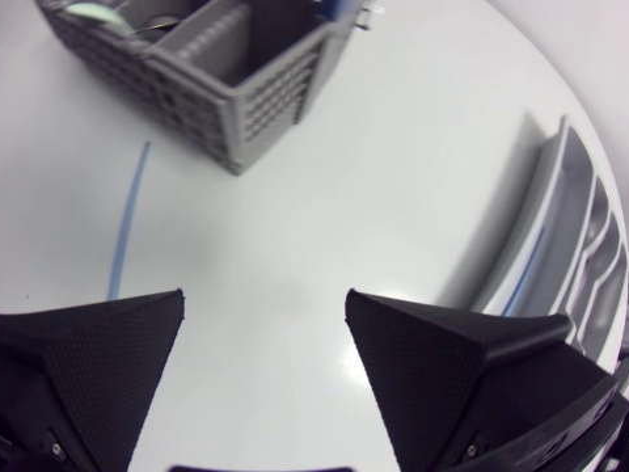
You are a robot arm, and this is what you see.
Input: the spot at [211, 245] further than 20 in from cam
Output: no
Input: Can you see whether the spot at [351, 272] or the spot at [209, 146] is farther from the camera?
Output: spot at [351, 272]
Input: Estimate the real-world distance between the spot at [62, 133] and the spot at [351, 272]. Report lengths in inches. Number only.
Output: 11
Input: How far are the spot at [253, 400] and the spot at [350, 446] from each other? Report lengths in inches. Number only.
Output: 4
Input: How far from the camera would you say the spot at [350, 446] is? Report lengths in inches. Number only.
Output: 8
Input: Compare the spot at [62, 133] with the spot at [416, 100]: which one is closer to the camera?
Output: spot at [62, 133]
